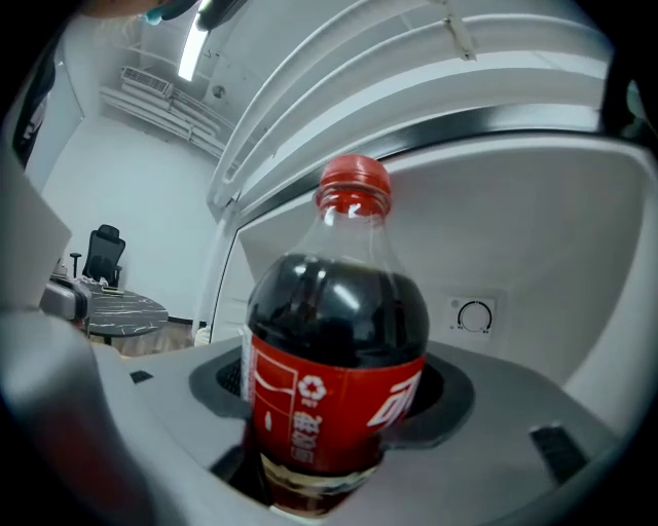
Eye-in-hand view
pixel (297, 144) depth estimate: 92.2 centimeters
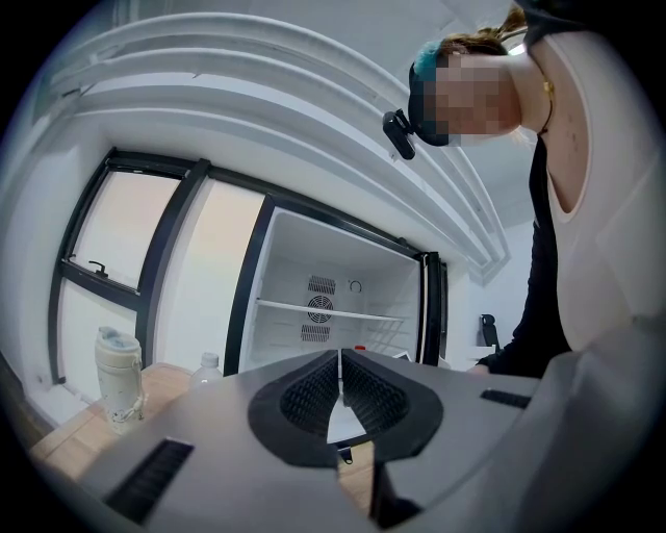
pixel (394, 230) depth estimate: 133.3 centimeters
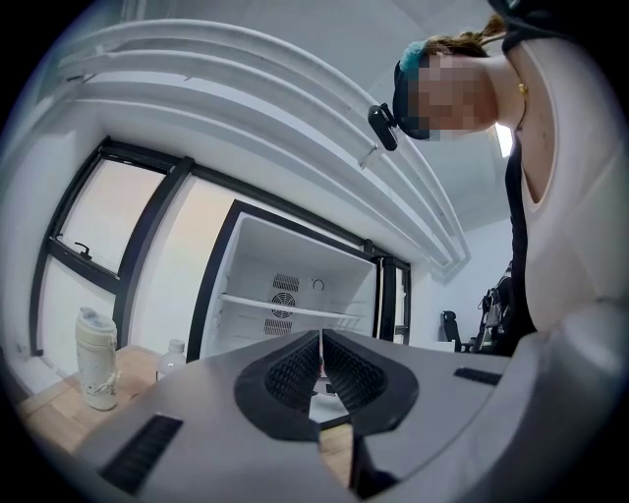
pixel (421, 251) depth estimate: 161.5 centimeters
